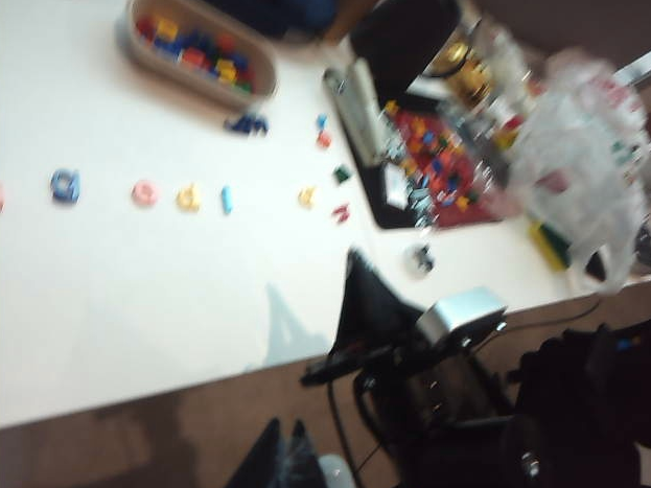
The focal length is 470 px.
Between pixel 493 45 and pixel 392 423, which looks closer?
pixel 392 423

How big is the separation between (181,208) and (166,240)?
0.044 m

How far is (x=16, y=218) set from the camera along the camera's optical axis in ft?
1.387

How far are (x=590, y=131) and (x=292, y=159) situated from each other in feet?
1.896

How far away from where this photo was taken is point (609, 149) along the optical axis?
0.862 meters

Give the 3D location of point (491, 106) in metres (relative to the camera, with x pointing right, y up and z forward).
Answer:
(0.365, 0.303, 1.044)

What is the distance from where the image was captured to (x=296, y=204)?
0.625 meters

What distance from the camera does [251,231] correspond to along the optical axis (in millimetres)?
565

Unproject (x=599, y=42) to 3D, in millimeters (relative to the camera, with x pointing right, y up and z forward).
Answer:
(776, 572, 1344)

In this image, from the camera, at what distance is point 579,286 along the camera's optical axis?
100.7cm

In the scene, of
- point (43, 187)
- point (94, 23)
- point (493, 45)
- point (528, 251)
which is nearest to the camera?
point (43, 187)

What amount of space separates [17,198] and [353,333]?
1.059 feet

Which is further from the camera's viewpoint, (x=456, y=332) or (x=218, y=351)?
(x=218, y=351)

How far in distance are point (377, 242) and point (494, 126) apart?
0.512 metres

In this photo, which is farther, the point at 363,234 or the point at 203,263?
the point at 363,234

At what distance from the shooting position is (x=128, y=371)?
42.8 centimetres

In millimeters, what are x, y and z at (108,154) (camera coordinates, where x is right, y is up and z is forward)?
(-225, 93, 498)

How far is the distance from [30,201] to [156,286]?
0.438 feet

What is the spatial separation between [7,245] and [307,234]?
12.71 inches

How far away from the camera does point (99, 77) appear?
528 mm

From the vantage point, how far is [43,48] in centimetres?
50.3

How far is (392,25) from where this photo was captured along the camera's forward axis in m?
0.802

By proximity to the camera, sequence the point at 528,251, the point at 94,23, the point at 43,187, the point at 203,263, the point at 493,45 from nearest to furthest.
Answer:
the point at 43,187 → the point at 203,263 → the point at 94,23 → the point at 528,251 → the point at 493,45
